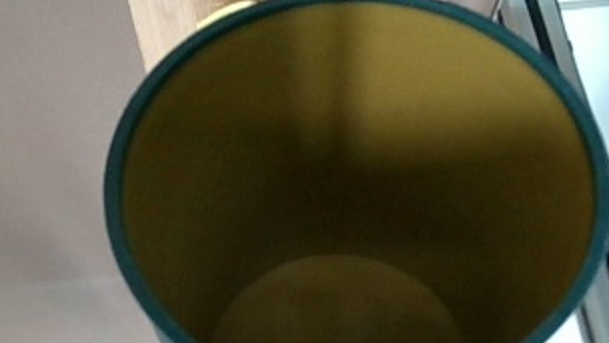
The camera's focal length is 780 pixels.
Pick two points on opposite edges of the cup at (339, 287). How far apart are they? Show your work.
True size ≈ 7.7 cm
Opposite edges: (154, 326), (607, 231)
Apparent size = √((607 - 154)² + (326 - 231)²) = 463 px
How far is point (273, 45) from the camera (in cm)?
16.4
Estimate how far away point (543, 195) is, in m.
0.16
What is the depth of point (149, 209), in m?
0.16
